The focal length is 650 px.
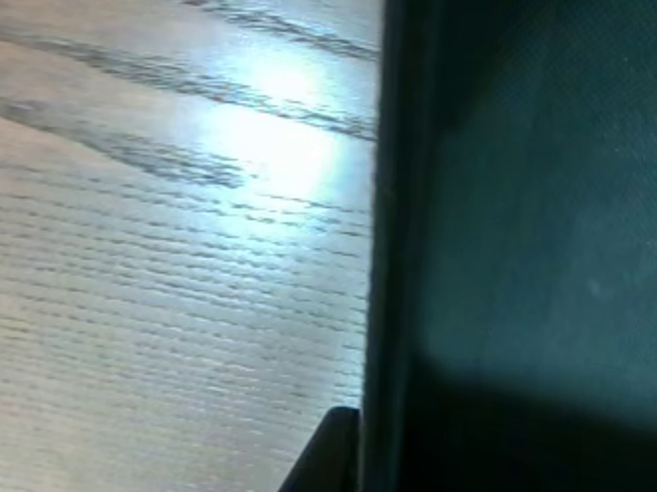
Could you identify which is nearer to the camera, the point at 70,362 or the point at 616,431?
the point at 616,431

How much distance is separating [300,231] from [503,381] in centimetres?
5.9

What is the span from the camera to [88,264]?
15.1 centimetres

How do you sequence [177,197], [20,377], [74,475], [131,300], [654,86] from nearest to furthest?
[654,86], [177,197], [131,300], [20,377], [74,475]

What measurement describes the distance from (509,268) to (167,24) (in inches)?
3.13

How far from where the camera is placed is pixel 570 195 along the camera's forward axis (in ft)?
0.385

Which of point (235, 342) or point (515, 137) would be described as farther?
point (235, 342)

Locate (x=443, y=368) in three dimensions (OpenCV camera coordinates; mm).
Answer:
(27, 28, 147)

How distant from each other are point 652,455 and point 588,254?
6.4 cm

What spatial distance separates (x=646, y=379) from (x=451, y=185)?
6.7cm

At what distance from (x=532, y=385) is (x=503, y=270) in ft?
0.113

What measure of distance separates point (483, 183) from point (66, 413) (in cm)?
13.6

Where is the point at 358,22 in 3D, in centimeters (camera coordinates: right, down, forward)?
(0.5, -3.7, 10.6)

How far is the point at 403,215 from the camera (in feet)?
0.414

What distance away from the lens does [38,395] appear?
18.4cm

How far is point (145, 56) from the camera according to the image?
0.383 feet

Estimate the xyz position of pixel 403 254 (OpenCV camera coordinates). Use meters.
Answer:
(0.016, 0.002, 0.131)

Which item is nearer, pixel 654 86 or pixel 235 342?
pixel 654 86

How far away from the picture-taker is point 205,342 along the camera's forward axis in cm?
15.9

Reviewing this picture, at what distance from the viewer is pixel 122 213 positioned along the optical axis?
14.0cm

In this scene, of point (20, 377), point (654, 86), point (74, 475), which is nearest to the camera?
point (654, 86)

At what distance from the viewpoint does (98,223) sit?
0.143 meters

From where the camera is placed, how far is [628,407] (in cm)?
14.7
